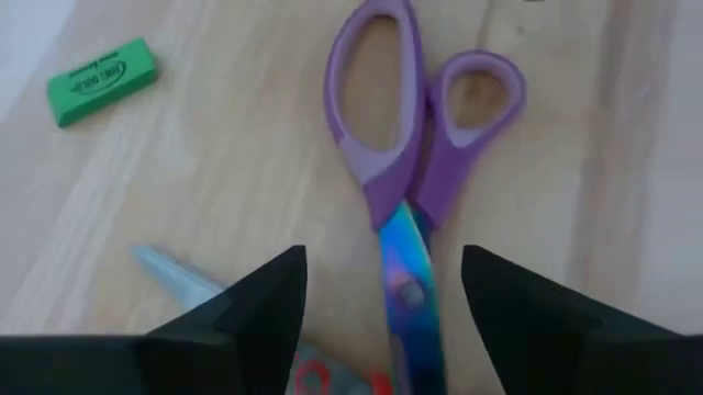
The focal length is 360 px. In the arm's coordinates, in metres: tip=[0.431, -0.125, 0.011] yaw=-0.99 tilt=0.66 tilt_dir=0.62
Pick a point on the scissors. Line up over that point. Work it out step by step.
Scissors: pixel (406, 215)
Where the gripper would land: (386, 263)
Offset right in the picture ≈ 0.008 m
Offset up in the picture ≈ 0.015 m
Picture right, in the arm's axes = (cos(yaw), sin(yaw)) = (cos(-0.99), sin(-0.99)) = (0.549, -0.836)
Picture up, in the arm's axes = (-sin(yaw), cos(yaw)) = (0.836, 0.549)
Move = offset right · picture right + offset up · picture up = 0.008 · (0.549, -0.836) + 0.015 · (0.836, 0.549) = (0.017, 0.002) m
Goal = tip + move = (0.431, -0.125) + (0.017, 0.002) = (0.448, -0.123) m
Length of the move = √(0.017² + 0.002²) = 0.017 m
Lined up to begin with (within 0.02 m)? 0.017 < 0.02, so yes
